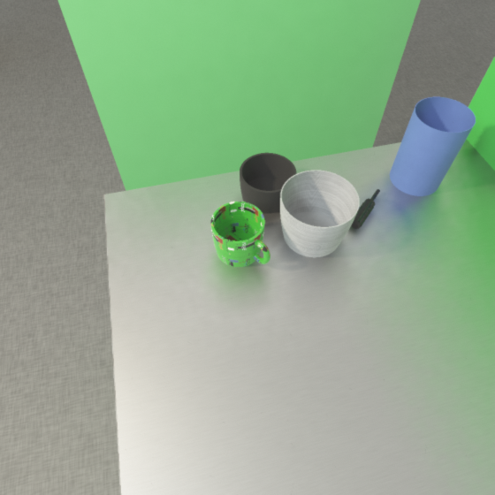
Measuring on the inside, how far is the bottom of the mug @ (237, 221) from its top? 7.1 cm
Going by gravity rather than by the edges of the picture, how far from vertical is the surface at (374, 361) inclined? 90 deg
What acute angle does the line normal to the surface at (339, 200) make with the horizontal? 7 deg
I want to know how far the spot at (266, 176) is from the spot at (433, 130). 30.0 cm
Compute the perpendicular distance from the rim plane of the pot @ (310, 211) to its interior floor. 9.0 cm
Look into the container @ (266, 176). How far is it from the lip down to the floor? 5.4 cm
